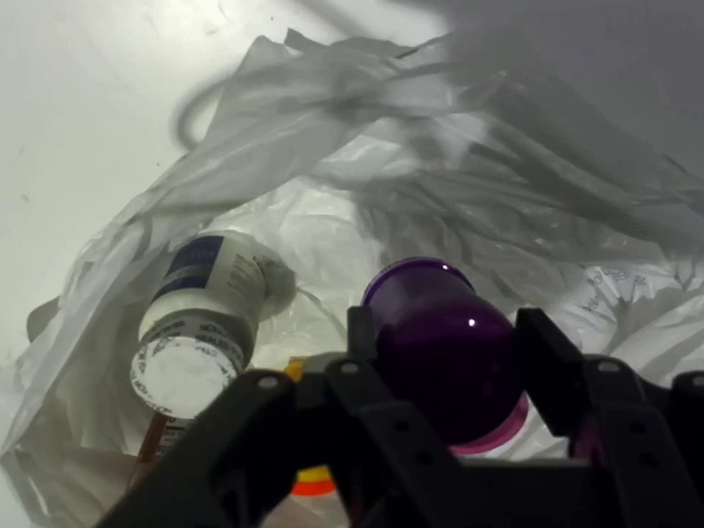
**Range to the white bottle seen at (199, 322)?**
20.1 cm

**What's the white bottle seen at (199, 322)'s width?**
4.6 cm

